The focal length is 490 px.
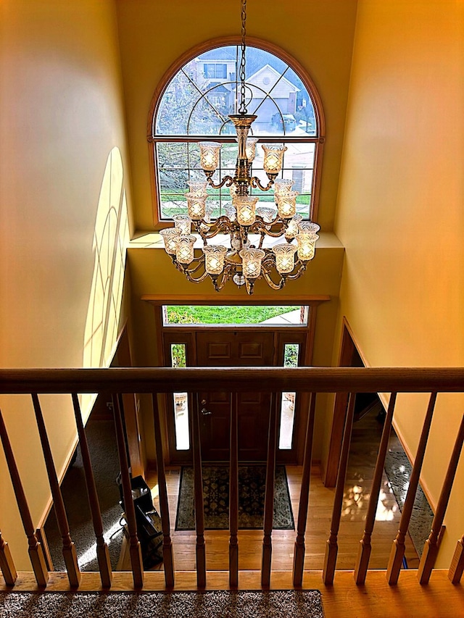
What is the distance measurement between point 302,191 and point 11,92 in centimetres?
346

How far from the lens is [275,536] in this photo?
5059 millimetres

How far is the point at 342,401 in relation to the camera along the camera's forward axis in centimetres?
541

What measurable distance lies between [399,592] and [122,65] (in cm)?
480

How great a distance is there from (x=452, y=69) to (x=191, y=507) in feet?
15.7

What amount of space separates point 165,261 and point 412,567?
380 centimetres

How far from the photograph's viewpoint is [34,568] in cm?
157

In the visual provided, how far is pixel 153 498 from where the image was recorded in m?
5.62

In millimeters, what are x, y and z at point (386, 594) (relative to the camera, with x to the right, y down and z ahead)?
(502, 926, 1596)

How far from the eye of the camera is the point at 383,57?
12.3 feet

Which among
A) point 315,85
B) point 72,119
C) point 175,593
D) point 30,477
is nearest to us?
point 175,593

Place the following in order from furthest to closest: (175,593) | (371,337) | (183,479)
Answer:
(183,479) → (371,337) → (175,593)

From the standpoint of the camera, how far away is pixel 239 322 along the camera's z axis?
218 inches

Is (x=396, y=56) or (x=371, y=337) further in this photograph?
(x=371, y=337)

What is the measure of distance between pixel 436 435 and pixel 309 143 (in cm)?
336

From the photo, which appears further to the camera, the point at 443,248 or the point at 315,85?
the point at 315,85

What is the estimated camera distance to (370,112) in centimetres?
409

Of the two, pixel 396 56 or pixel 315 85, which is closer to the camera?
pixel 396 56

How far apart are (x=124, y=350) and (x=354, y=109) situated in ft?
10.8

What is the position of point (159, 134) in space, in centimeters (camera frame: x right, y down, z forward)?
(-74, -178, 503)

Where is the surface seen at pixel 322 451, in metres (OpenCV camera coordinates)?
(1.10, 1.73, 5.98)

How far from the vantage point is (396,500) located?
5430 mm

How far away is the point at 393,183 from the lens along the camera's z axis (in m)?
3.52
